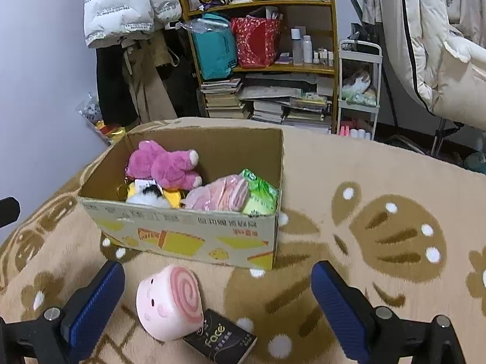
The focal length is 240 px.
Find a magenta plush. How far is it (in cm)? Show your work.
Location: (165, 165)
Opposite edges: (129, 158), (199, 174)
Apparent span = √((199 - 129)² + (174 - 158)²) = 72 px
True span ≈ 10.9 cm
Distance from the camera = focal length · true span / apparent span = 240 · 10.9 / 72 = 36.3 cm
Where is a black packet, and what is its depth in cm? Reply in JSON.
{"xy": [225, 343], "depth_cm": 21.0}
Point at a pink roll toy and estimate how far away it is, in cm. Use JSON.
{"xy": [168, 302], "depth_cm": 20.8}
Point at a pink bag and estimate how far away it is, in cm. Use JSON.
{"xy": [218, 192], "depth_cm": 24.5}
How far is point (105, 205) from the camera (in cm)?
25.4
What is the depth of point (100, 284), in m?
0.085
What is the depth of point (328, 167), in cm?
40.2
